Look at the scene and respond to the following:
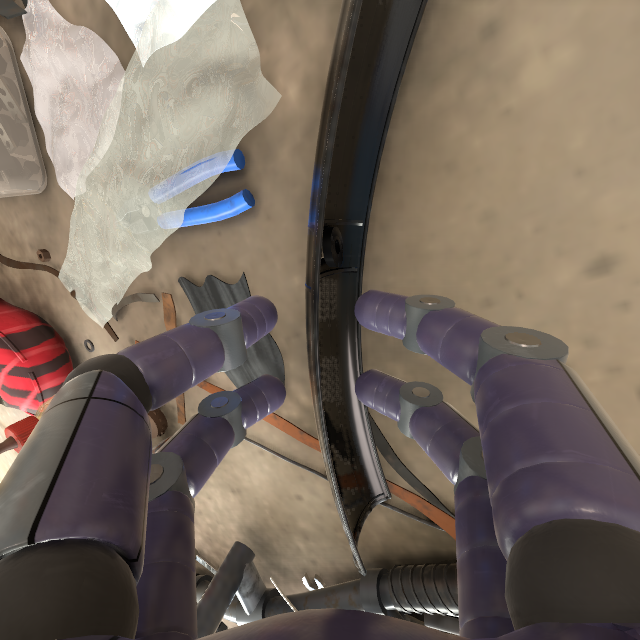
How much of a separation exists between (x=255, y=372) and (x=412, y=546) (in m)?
0.183

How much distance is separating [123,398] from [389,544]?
259mm

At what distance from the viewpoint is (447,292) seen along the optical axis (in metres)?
0.166

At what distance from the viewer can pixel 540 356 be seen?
0.076 m

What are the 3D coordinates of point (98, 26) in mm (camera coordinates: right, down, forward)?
(-151, -200, 203)

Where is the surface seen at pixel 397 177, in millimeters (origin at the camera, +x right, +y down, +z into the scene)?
(41, -75, 158)

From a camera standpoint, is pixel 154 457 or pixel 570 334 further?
pixel 570 334

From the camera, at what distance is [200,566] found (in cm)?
39.2

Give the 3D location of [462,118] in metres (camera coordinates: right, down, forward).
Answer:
(0.067, -0.094, 0.140)

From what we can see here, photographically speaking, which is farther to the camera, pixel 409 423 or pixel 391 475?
pixel 391 475

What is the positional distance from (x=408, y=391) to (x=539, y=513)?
9.7cm

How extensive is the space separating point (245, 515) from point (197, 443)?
10.04 inches

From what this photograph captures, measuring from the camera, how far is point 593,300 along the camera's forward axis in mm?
141

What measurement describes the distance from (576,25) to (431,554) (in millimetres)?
315

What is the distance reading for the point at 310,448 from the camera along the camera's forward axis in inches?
9.66

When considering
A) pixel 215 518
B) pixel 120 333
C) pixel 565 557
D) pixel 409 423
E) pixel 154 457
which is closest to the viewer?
pixel 565 557

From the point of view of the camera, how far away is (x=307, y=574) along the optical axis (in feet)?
0.989

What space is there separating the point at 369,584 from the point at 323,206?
0.920 feet

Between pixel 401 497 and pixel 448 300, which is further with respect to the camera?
pixel 401 497

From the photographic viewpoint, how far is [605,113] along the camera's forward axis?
121 mm

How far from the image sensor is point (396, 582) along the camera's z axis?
225 millimetres

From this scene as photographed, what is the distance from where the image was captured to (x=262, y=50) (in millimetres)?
166

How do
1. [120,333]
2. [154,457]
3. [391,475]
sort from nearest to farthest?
1. [154,457]
2. [391,475]
3. [120,333]
